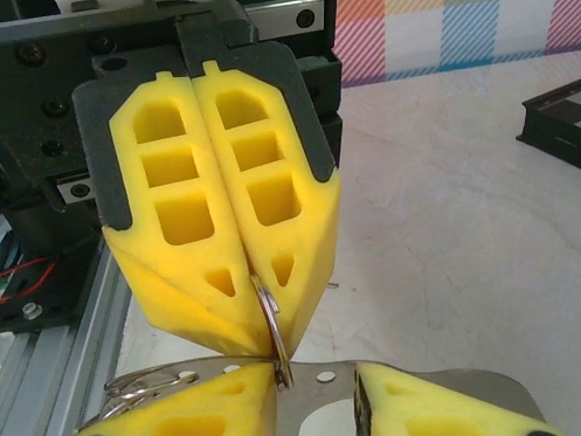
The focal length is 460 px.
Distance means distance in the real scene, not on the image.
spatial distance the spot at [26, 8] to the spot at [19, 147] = 10.5 cm
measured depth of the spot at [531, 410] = 25.6 cm
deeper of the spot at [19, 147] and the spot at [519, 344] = the spot at [519, 344]
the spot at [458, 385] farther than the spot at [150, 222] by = 18.2 cm
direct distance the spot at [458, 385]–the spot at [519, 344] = 5.2 cm
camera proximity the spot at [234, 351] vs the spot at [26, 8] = the spot at [234, 351]
